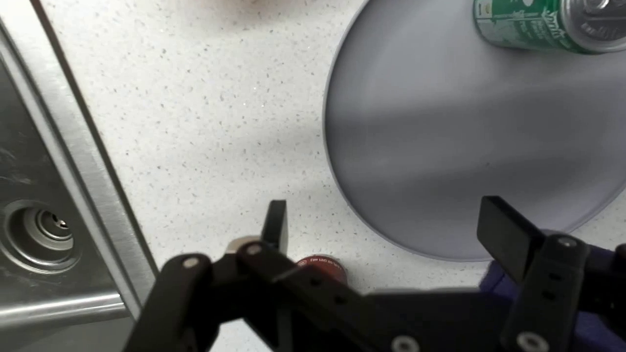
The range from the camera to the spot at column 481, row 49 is 26.6 centimetres.
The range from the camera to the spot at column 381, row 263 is 34.4 centimetres.
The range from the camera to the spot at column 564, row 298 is 8.1 centimetres.
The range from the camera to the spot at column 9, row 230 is 48.9 centimetres.
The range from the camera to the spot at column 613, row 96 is 28.0 centimetres.
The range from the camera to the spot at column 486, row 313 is 8.5 centimetres.
